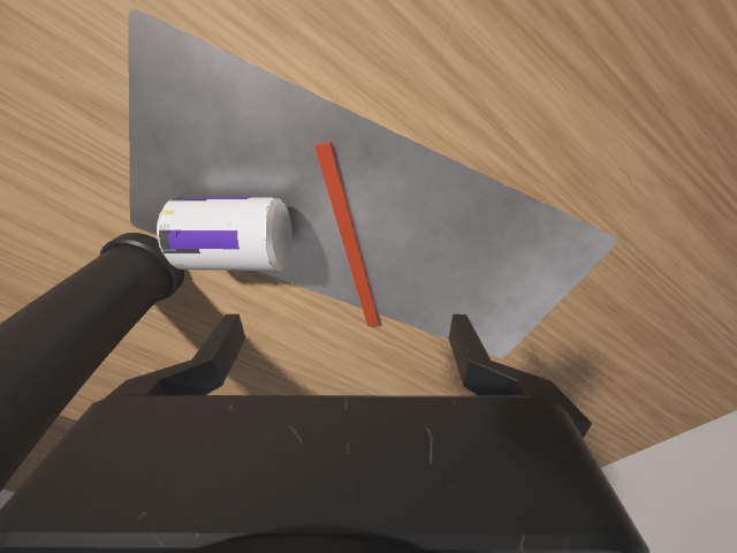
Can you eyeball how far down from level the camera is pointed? 56 deg
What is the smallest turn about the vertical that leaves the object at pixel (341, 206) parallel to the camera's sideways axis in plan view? 77 deg
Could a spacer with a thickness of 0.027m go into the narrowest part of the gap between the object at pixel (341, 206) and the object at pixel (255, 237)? yes
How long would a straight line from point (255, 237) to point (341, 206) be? 0.097m
